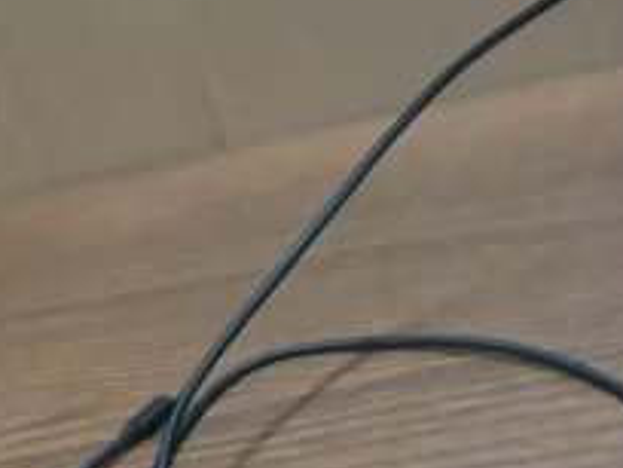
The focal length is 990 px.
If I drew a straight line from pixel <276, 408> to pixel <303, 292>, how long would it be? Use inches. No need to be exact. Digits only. 3
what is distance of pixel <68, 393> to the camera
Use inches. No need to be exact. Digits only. 18
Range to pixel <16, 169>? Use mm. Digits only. 673
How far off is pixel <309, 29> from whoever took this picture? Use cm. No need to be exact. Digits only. 61
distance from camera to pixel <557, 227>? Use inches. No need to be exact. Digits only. 19
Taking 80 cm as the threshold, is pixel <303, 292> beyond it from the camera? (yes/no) no
